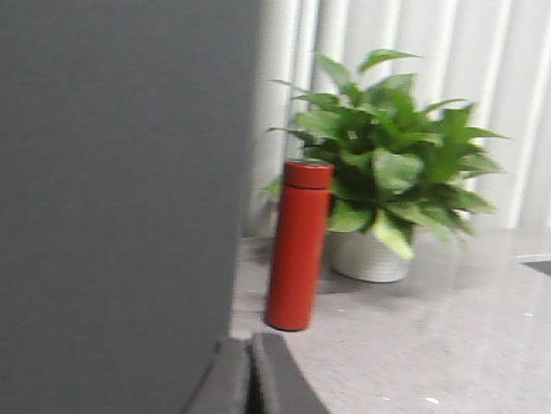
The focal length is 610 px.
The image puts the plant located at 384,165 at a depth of 87.5 centimetres.
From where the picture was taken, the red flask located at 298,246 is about 77.7 centimetres away.
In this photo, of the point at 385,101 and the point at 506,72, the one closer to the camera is the point at 385,101.
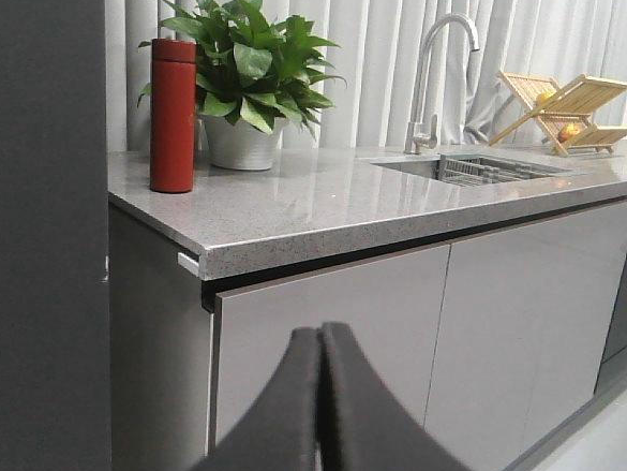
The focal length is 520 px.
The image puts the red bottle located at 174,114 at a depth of 79.0 centimetres.
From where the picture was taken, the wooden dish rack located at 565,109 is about 194.1 centimetres away.
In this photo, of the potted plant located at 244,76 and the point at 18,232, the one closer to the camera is the point at 18,232.
